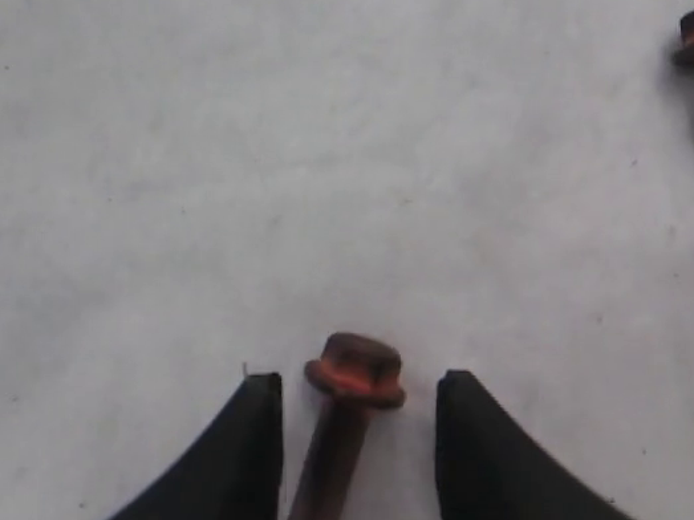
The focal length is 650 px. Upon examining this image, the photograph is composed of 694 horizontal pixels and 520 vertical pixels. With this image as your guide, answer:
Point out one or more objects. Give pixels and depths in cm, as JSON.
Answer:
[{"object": "bolt", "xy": [331, 474], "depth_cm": 13.4}]

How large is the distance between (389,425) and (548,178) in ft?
0.224

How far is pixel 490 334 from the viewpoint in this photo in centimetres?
15.2

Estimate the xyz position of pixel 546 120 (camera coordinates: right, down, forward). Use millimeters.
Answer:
(47, -33, 150)

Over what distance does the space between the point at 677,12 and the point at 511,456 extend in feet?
0.397

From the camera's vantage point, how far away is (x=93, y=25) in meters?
0.147

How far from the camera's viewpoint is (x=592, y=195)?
15.1cm

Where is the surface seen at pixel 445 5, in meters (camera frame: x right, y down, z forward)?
(0.023, -0.060, 0.148)

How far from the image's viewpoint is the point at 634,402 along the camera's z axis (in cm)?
15.3

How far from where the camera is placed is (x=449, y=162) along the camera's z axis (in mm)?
150

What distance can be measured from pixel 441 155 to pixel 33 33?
9.8cm

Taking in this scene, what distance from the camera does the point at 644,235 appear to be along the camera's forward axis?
0.151 m

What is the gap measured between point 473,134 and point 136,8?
0.273ft

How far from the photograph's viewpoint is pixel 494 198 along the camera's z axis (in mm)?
150

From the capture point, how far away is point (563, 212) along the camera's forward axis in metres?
0.151
